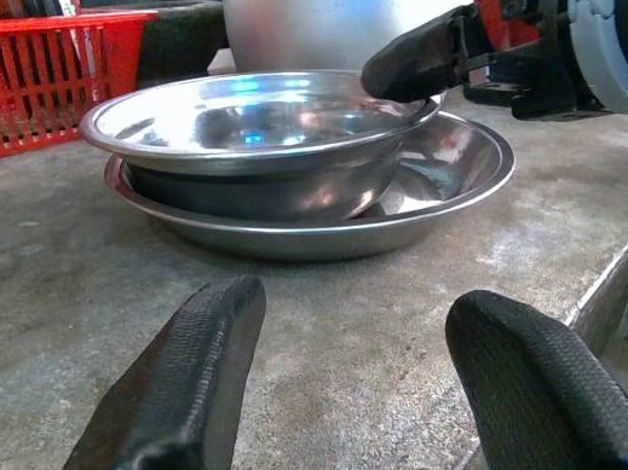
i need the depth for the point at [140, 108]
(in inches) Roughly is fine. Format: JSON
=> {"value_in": 10}
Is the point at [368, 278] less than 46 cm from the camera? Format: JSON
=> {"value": true}
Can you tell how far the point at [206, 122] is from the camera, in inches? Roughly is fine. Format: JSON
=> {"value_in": 11}
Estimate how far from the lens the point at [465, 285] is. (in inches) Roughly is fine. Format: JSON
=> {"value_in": 7}
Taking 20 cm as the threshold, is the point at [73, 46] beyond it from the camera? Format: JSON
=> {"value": true}
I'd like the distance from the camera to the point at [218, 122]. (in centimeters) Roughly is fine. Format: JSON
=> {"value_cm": 28}
